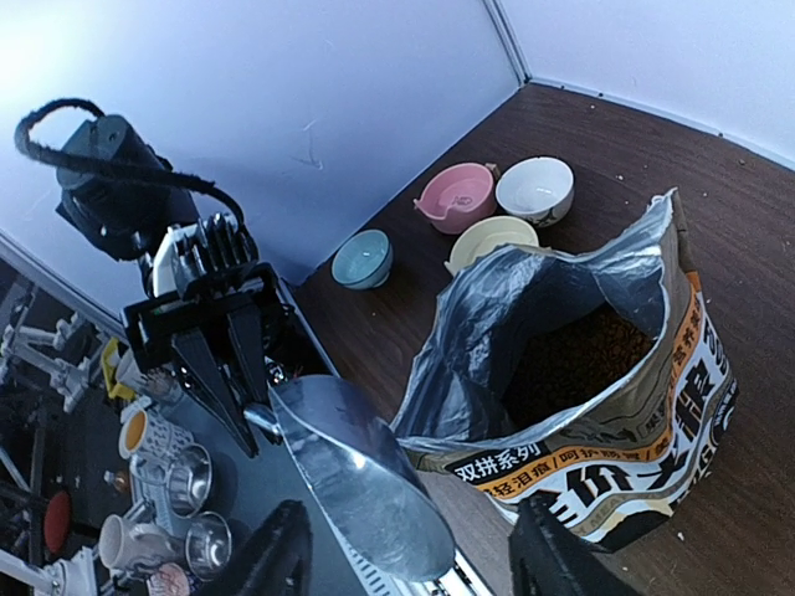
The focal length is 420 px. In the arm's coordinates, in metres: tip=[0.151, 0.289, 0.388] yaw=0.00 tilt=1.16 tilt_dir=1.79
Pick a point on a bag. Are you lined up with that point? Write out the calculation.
Bag: pixel (614, 460)
Where the gripper would land if it went straight down: (454, 532)
Offset right in the image: about 0.051 m
Offset up in the image: about 0.039 m
Image right, in the arm's axes = (cos(yaw), sin(yaw)) = (cos(0.00), sin(0.00)) = (1.000, 0.000)
Image up, in the arm's axes = (-sin(yaw), cos(yaw)) = (0.000, 1.000)
Move = offset right * image right + offset up * image up = 0.051 * (1.000, 0.000) + 0.039 * (0.000, 1.000) = (0.051, 0.039) m
New position = tip + move = (0.151, 0.289) + (0.051, 0.039) = (0.202, 0.328) m
Length of the move = sqrt(0.051^2 + 0.039^2) = 0.064 m
Lined up (within 0.02 m)? 0.064 >= 0.02, so no
